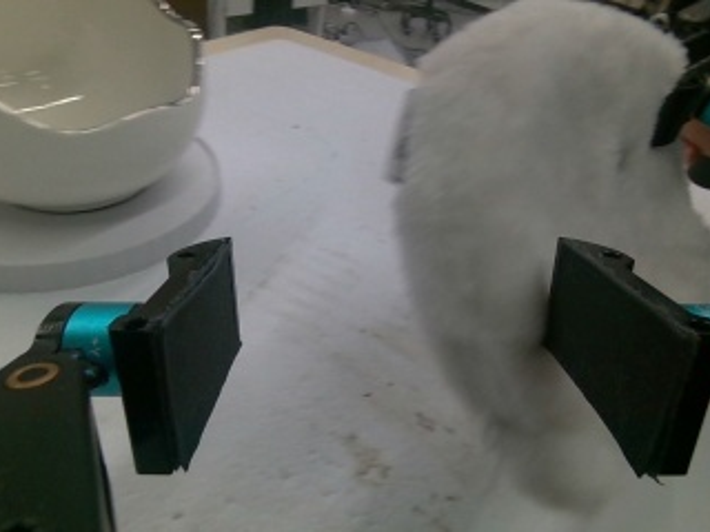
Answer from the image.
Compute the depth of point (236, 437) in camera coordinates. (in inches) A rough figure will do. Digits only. 7
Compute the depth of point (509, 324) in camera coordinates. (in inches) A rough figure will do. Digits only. 5
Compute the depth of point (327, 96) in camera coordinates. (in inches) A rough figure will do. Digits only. 17
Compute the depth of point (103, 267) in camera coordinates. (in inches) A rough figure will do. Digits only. 9
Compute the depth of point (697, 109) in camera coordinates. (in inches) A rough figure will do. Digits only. 7
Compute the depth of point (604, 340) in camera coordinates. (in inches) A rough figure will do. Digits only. 3
